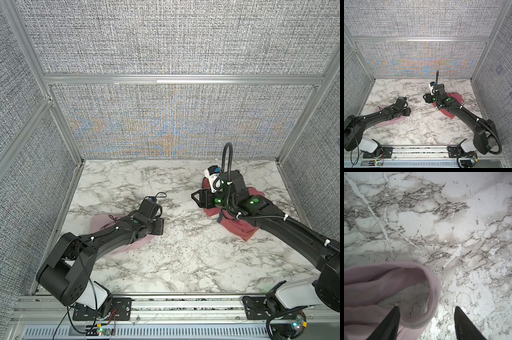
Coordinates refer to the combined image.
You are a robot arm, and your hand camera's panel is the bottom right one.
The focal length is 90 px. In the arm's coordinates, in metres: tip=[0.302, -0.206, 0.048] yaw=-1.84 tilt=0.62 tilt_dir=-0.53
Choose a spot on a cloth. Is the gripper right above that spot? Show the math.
Cloth: pixel (346, 288)
Going straight down, the gripper lands at: (419, 299)
Error right in the image ≈ -0.086 m
Error up in the image ≈ 0.021 m
Image right, in the arm's axes = (cos(yaw), sin(yaw)) = (cos(-1.84), sin(-1.84)) = (-0.266, -0.964)
Image up, in the arm's axes = (-sin(yaw), cos(yaw)) = (0.964, -0.266)
Move = error right * image right + error up * image up = -0.086 * (-0.266, -0.964) + 0.021 * (0.964, -0.266) = (0.043, 0.077) m
Goal = tip + move = (0.302, -0.206) + (0.043, 0.077) = (0.345, -0.129) m
Length of the move = sqrt(0.043^2 + 0.077^2) = 0.088 m
Lined up (within 0.02 m)? 0.088 >= 0.02, so no
